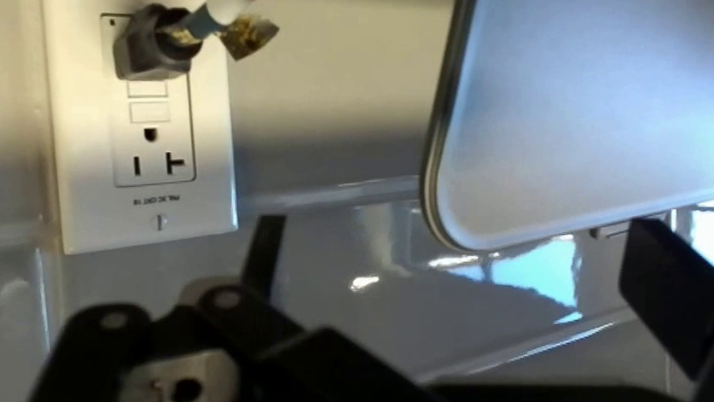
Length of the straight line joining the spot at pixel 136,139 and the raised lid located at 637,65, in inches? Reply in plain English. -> The straight-line distance between the spot at pixel 136,139 and the raised lid located at 637,65 is 7 in.
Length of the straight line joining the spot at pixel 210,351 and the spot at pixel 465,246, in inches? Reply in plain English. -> The straight-line distance between the spot at pixel 210,351 and the spot at pixel 465,246 is 4 in.
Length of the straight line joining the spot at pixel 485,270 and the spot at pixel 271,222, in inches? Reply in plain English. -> The straight-line distance between the spot at pixel 485,270 and the spot at pixel 271,222 is 9 in.
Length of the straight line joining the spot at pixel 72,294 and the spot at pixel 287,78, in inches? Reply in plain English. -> The straight-line distance between the spot at pixel 72,294 and the spot at pixel 287,78 is 5 in.
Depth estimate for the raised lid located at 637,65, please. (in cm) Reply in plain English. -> Along the camera's viewing axis, the raised lid located at 637,65 is 21 cm out.
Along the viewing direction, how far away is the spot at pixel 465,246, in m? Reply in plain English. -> The range from the camera to the spot at pixel 465,246 is 0.19 m.
